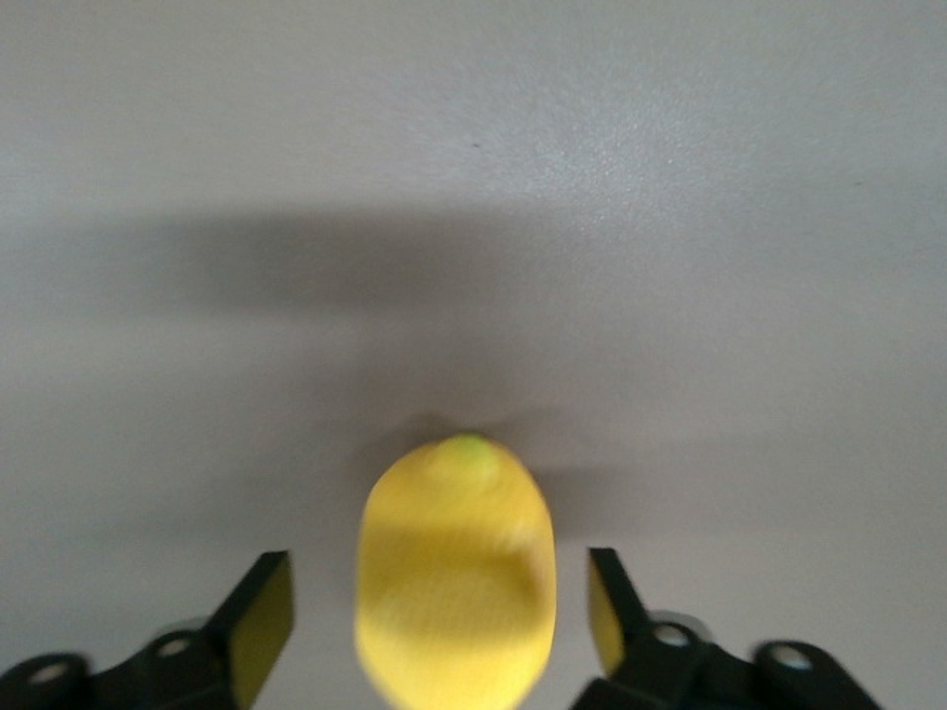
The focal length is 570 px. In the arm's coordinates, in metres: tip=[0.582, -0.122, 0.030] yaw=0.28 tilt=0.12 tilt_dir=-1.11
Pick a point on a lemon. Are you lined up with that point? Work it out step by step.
Lemon: pixel (456, 570)
Going straight down, the gripper lands at: (439, 565)
Error right in the image ≈ 0.004 m
Error up in the image ≈ 0.004 m
Image right, in the arm's axes = (cos(yaw), sin(yaw)) = (cos(0.28), sin(0.28)) = (0.961, 0.276)
Image up, in the arm's axes = (-sin(yaw), cos(yaw)) = (-0.276, 0.961)
Move = error right × image right + error up × image up = 0.004 × (0.961, 0.276) + 0.004 × (-0.276, 0.961) = (0.003, 0.005) m
New position = tip + move = (0.582, -0.122) + (0.003, 0.005) = (0.585, -0.117) m
Length of the move = √(0.003² + 0.005²) = 0.006 m
Lined up (within 0.02 m)? 0.006 < 0.02, so yes
